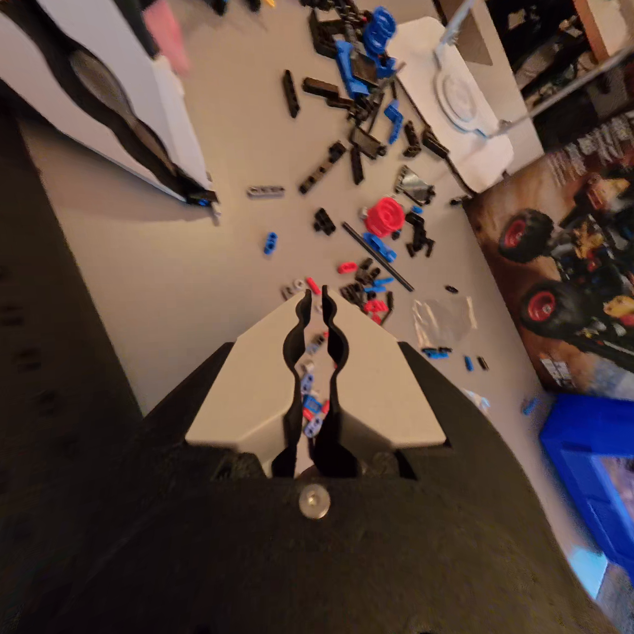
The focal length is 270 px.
**Compute the depth of the point at [456, 177] in camera coordinates.**
33.4 cm

**The black assembly at [202, 197] vs the point at [221, 465]: is the first one farther from the camera? (Y/N)**
Y

**Between the point at [577, 560] and the point at [56, 257], what's closest to the camera?**
the point at [56, 257]

**how far away is the point at [96, 450] from the camera in this shot**
12.4 cm

**Which of the point at [346, 46] and the point at [574, 534] is at the front, depth-wise?**
the point at [346, 46]

**what's the real distance the black assembly at [202, 197] to the point at [221, 465]**
16.8 cm

